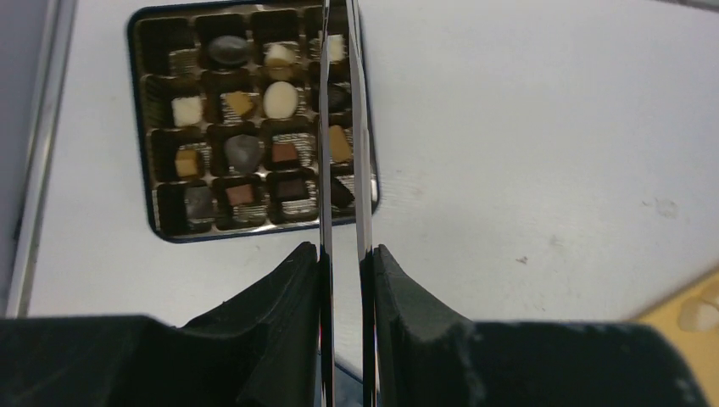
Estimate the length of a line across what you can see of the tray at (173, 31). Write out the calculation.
Actual size ≈ 13.9 cm
Edge pixels: (137, 126), (317, 113)
Size in the image = sqrt((317 - 137)^2 + (126 - 113)^2) = 180 px
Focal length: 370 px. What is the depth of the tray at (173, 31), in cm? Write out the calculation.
Depth = focal length * actual size / size in the image = 370 * 13.9 / 180 = 28.6 cm
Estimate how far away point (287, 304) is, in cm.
8.5
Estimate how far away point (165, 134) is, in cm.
29.3
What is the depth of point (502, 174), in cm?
35.6
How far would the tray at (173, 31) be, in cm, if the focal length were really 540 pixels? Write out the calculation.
Depth = focal length * actual size / size in the image = 540 * 13.9 / 180 = 41.7 cm
